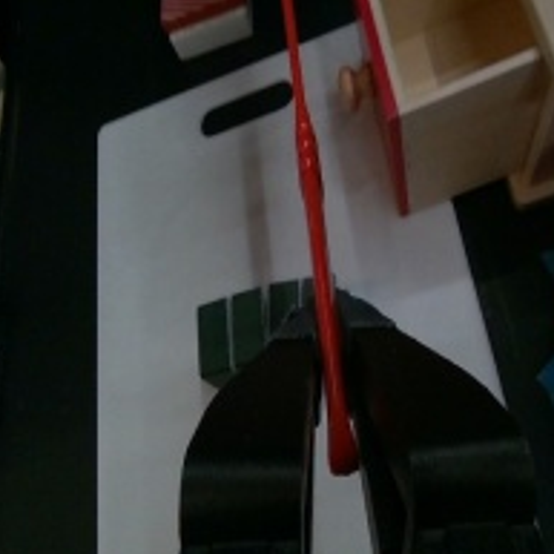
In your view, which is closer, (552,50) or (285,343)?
(285,343)

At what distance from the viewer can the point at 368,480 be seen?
0.112 meters

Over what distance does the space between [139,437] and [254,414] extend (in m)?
0.238

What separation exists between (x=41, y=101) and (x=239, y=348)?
11.27 inches

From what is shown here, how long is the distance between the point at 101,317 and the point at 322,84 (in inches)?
8.16

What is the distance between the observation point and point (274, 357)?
10.4 cm

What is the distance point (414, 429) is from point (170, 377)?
0.813 ft

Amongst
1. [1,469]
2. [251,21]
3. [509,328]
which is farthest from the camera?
[251,21]

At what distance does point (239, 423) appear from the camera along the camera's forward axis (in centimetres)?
8.2

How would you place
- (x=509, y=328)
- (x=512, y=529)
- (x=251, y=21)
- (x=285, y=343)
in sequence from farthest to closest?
(x=251, y=21)
(x=509, y=328)
(x=285, y=343)
(x=512, y=529)

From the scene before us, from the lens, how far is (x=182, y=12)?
1.204 feet

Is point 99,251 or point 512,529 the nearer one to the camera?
point 512,529

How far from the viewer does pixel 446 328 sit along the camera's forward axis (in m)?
0.265

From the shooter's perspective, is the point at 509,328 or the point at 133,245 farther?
the point at 133,245

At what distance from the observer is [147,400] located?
0.997 feet

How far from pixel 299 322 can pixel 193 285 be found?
210mm

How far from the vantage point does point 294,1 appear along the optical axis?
36.7 cm

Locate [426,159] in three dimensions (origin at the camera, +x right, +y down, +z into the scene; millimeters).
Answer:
(85, -50, 251)

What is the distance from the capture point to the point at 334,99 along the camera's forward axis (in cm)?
33.1

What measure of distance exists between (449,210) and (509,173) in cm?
4.2

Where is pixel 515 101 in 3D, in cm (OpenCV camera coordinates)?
(12.7, -7.0, 22.9)

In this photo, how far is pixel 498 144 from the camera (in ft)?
0.831

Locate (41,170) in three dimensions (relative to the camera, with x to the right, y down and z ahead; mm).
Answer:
(-200, -68, 392)
